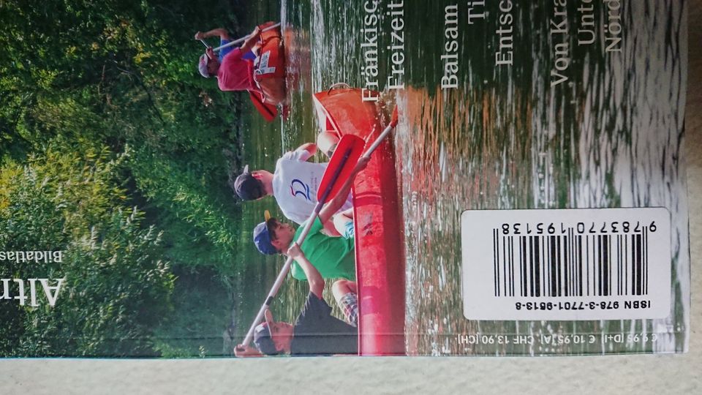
lens-to-barcode at column 566, row 264 distance (inches)	8.7
the barcode at column 566, row 264 real-world length (inches)	2.0
